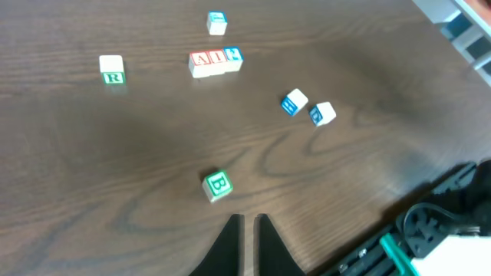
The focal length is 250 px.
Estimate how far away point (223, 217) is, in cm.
34.6
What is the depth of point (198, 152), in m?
0.38
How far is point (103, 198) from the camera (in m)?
0.31
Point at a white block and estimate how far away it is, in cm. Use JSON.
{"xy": [217, 18], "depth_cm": 47.0}
